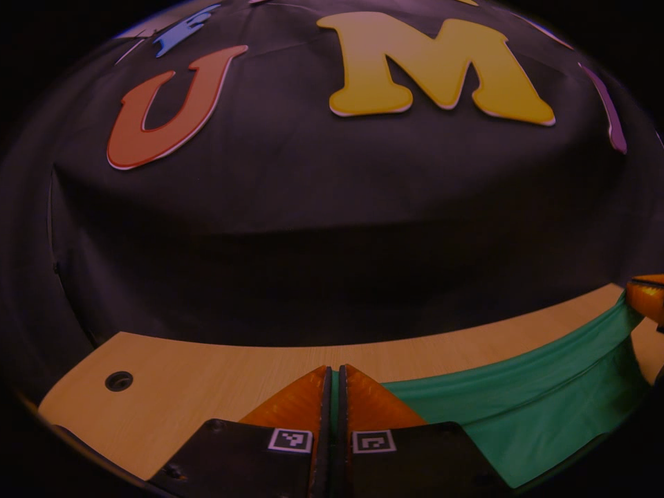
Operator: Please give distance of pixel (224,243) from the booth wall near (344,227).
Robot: My estimate is 167 millimeters.
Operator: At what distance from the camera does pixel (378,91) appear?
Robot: I'd say 217 millimeters.
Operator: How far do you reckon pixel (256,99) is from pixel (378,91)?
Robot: Best guess: 163 millimeters.
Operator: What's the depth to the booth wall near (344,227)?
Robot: Roughly 267 millimeters from the viewpoint.
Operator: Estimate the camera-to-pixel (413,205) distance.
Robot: About 260 millimeters.
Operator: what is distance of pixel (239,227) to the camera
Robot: Its depth is about 270 millimeters.
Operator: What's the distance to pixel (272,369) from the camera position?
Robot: It's 229 millimeters away.
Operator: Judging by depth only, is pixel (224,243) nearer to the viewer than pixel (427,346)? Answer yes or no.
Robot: no
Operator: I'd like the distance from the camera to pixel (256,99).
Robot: The depth is 222 millimeters.
